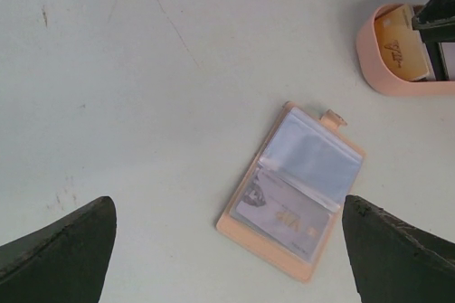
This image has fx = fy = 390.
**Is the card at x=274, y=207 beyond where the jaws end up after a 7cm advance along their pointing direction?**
Yes

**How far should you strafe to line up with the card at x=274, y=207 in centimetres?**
4cm right

